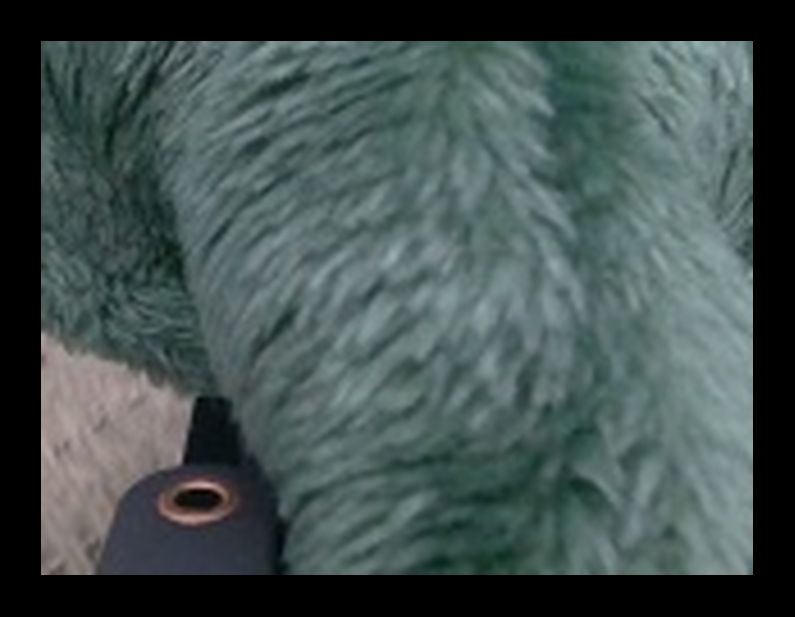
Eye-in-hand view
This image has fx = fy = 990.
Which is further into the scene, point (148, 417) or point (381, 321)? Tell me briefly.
Comparing point (381, 321) and point (148, 417), the more distant object is point (148, 417).
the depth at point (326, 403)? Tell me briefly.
The distance from the camera to point (326, 403) is 66mm.
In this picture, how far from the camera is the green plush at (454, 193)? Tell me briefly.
From the viewpoint of this photo, the green plush at (454, 193) is 64mm away.
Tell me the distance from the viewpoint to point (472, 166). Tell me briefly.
The distance from the camera to point (472, 166) is 64mm.
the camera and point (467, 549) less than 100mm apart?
yes
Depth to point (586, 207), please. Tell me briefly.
Relative to the camera, point (586, 207) sits at a depth of 65mm.
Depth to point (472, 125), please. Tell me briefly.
Point (472, 125) sits 65mm from the camera.
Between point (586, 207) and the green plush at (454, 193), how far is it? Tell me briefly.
The segment joining the green plush at (454, 193) and point (586, 207) has a length of 9mm.
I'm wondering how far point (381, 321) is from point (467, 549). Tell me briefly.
The actual distance between point (467, 549) and point (381, 321) is close to 15mm.
